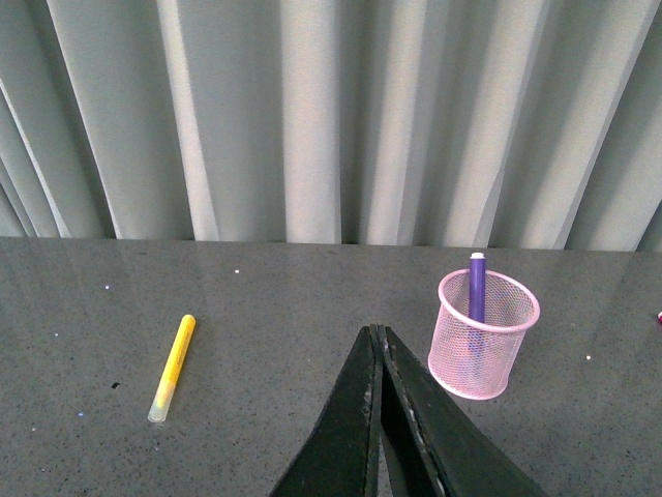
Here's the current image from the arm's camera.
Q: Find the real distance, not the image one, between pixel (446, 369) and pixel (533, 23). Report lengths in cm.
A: 40.2 cm
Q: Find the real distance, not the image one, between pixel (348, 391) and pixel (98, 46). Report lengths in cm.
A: 58.1 cm
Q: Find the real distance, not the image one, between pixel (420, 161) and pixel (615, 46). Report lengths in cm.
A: 26.6 cm
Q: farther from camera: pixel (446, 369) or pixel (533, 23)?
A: pixel (533, 23)
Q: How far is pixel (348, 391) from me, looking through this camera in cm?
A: 7.4 cm
